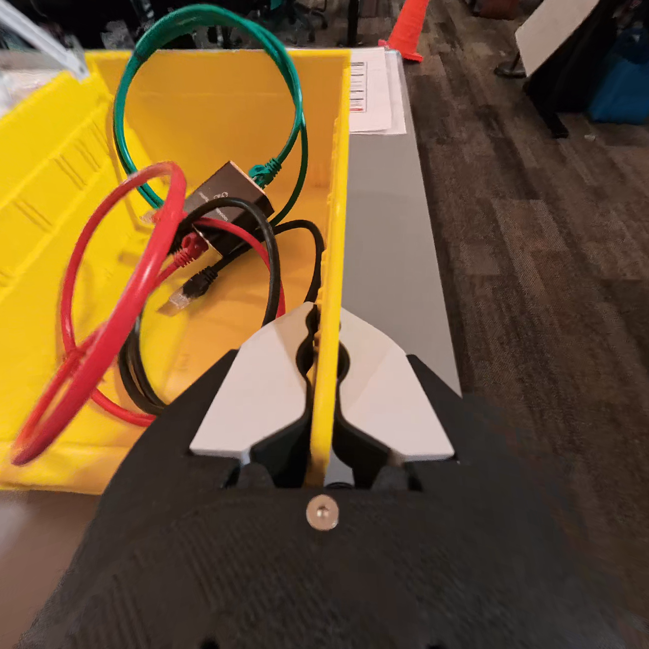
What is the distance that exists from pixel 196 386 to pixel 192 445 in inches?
0.79

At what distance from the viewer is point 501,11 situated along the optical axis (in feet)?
8.82

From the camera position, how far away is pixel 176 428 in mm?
69

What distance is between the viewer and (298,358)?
0.10 meters

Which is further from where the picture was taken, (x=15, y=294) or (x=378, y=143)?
(x=378, y=143)

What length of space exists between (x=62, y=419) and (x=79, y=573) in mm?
52

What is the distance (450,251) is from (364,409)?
1300 millimetres

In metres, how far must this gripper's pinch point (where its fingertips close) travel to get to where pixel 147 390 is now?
0.13

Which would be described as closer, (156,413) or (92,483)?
(92,483)

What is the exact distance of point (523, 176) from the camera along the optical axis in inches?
57.06

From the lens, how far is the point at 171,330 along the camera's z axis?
0.674ft

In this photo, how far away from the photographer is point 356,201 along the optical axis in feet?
0.90

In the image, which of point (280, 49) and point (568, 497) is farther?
point (568, 497)

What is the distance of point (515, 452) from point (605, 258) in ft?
3.21

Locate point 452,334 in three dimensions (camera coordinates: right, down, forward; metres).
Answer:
(0.468, 0.038, 0.999)

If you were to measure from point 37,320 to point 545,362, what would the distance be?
1.22 m

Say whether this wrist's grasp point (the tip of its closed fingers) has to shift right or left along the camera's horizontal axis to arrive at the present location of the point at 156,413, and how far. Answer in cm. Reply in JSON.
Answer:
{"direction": "left", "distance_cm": 10.1}

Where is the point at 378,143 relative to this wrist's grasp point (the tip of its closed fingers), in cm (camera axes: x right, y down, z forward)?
(6.5, -21.0, 18.1)

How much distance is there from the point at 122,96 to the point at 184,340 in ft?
0.62

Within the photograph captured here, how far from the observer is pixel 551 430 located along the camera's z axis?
2.716 feet

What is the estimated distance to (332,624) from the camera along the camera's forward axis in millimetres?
38

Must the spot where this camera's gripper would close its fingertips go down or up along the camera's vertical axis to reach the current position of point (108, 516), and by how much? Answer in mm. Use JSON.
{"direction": "down", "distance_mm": 44}

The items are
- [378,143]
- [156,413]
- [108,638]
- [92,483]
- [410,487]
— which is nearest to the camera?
[108,638]

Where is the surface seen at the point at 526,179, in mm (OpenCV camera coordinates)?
(1069, -767, 1439)

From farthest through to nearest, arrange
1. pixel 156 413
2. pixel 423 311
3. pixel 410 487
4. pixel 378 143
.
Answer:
pixel 378 143 → pixel 423 311 → pixel 156 413 → pixel 410 487

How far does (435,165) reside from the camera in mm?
1526

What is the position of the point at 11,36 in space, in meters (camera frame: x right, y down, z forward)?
(-2.012, -1.853, 1.751)
